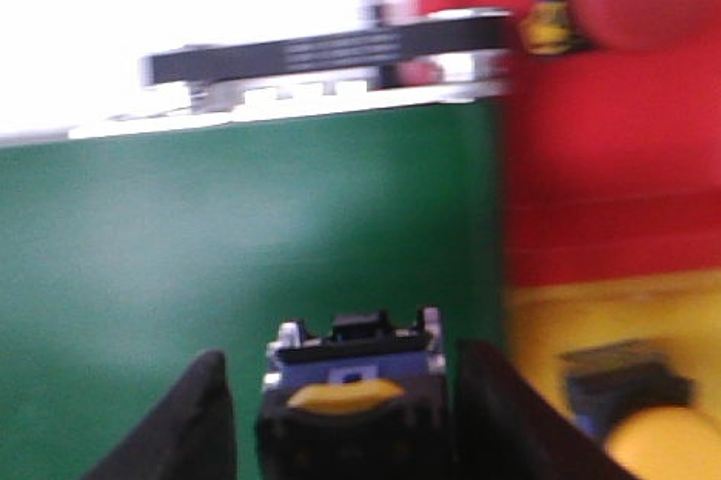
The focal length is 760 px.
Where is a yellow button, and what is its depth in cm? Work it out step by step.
Location: (358, 396)
Endpoints: (288, 402), (403, 393)
Size in pixels = sqrt((403 - 288)^2 + (402 - 393)^2) = 115 px
Real size ≈ 1.5 cm
Depth = focal length * real size / size in pixels = 760 * 1.5 / 115 = 9.9 cm
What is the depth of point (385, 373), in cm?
10.7
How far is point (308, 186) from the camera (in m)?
0.224
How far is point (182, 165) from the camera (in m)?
0.226
